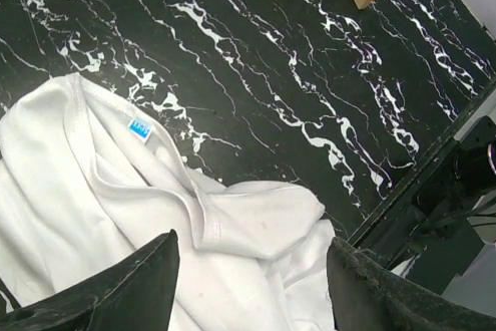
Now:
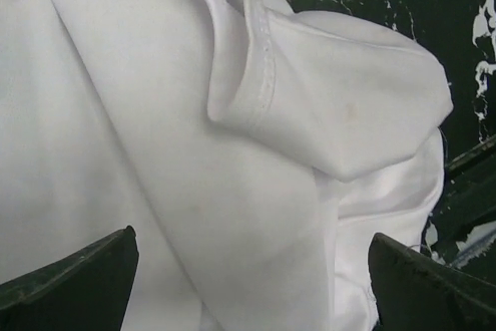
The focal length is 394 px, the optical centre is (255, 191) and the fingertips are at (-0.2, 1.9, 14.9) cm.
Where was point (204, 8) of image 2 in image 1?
[181, 202]
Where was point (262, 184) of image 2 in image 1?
[230, 273]
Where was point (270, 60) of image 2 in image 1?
[214, 214]
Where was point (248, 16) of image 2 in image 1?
[199, 200]
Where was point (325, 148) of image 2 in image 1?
[256, 246]
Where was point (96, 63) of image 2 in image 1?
[137, 240]
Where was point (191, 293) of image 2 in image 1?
out of view
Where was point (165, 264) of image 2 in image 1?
out of view
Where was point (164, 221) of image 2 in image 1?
[186, 306]
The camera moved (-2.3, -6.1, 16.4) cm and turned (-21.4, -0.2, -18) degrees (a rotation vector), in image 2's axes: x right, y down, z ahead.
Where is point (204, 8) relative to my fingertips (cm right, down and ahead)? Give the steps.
Match in image 1: (181, 202)
Lens distortion: small, but the shift is too small to rely on once the turn is undone
Depth: about 15.1 cm
Right of the camera = (x - centre x) * depth / focal length = (204 - 255) * 15.1 / 394 = -2.0 cm
Down from the camera = (y - centre y) * depth / focal length = (8 - 191) * 15.1 / 394 = -7.0 cm
From the fingertips = (right, down, depth) - fingertips = (-2.0, -7.0, 15.1) - (-0.2, 1.9, 14.9) = (-1.8, -8.9, 0.2) cm
Would closing now pinch that exact spot? no
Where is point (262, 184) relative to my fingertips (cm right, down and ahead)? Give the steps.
Match in image 1: (230, 273)
Lens distortion: small
Corrected for the turn = (230, 273) rotated by (21.4, 0.2, 18) degrees = (231, 115)
Shift in y = 115 - 184 = -69 px
Pixels from centre = 115 - 191 = -76 px
Depth = (focal length * move down - pixels from centre * move ahead) / shift = (394 * (-6.1) - (-76) * 16.4) / (-69) = (-2403.4 - (-1246.4)) / (-69) = -1157 / (-69) = 16.8 cm
Right of the camera = (x - centre x) * depth / focal length = (262 - 255) * 16.8 / 394 = 0.3 cm
Down from the camera = (y - centre y) * depth / focal length = (184 - 191) * 16.8 / 394 = -0.3 cm
From the fingertips = (right, down, depth) - fingertips = (0.3, -0.3, 16.8) - (-0.2, 1.9, 14.9) = (0.5, -2.2, 1.9) cm
Would closing now pinch that exact spot? no
